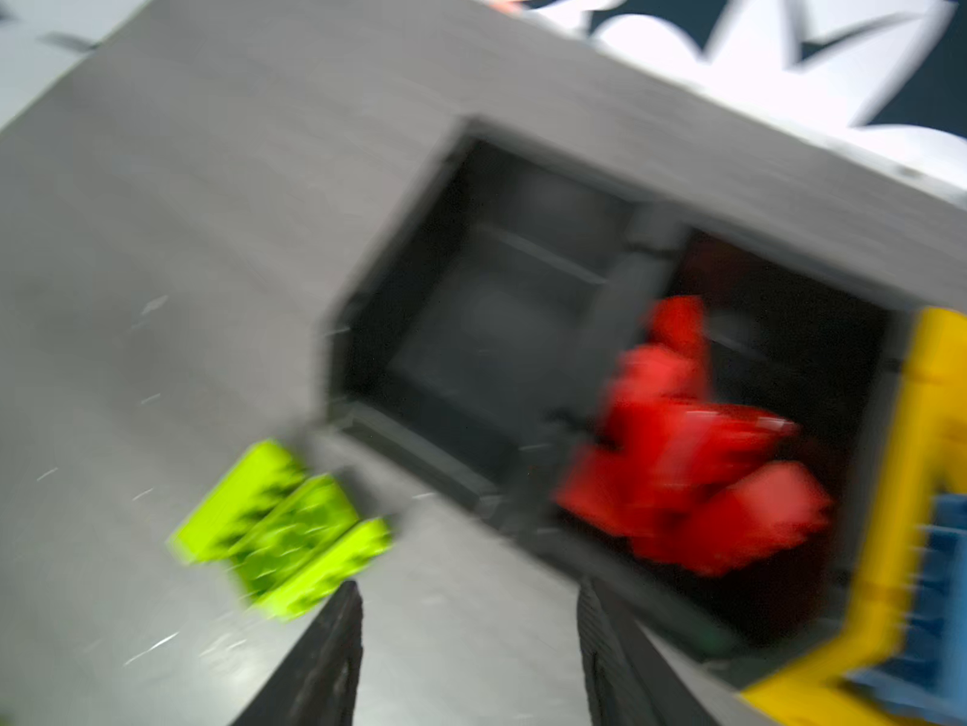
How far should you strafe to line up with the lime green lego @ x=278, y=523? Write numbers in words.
Left: eleven centimetres.
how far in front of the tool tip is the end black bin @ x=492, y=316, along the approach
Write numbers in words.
Twenty centimetres.
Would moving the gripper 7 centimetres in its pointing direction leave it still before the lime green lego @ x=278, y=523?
Yes.
